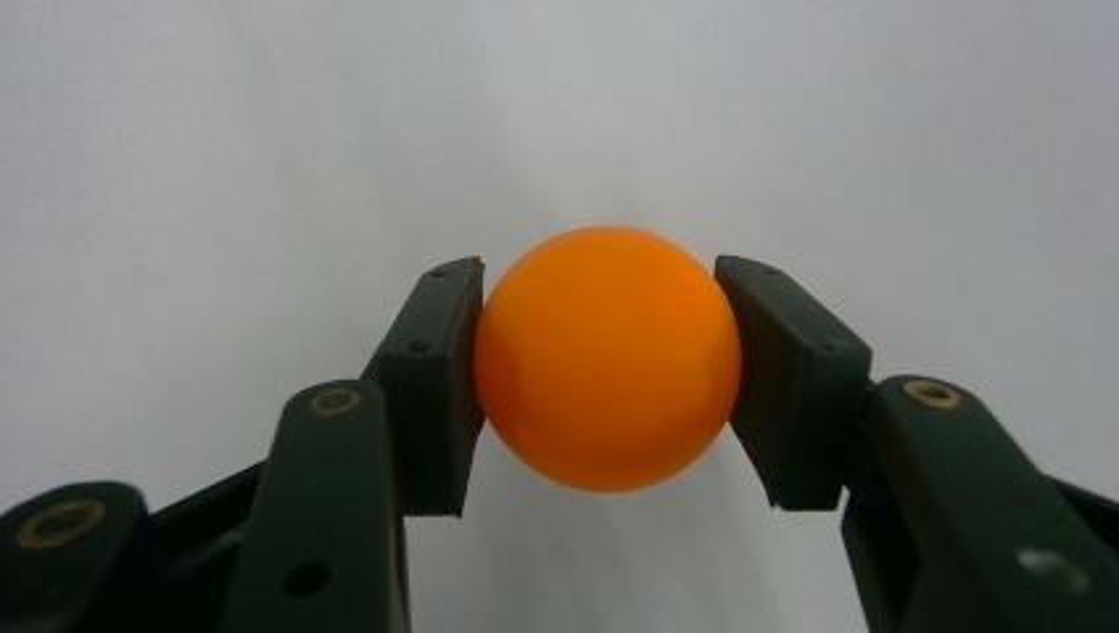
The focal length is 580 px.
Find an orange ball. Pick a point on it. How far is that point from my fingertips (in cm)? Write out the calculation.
Where the fingertips would meet: at (603, 349), depth: about 11.2 cm
Orange ball: at (608, 352), depth: about 8.6 cm
Forward = object depth - fingertip depth = 8.6 - 11.2 = -2.6 cm
Right of the fingertips: about -0.1 cm
Down from the fingertips: about -0.1 cm
Straight-line distance = sqrt(forward^2 + right^2 + down^2) = sqrt((-2.6)^2 + (-0.1)^2 + (-0.1)^2) = 2.6 cm
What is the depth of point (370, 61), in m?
0.152
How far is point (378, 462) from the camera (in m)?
0.062
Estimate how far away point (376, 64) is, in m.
0.152
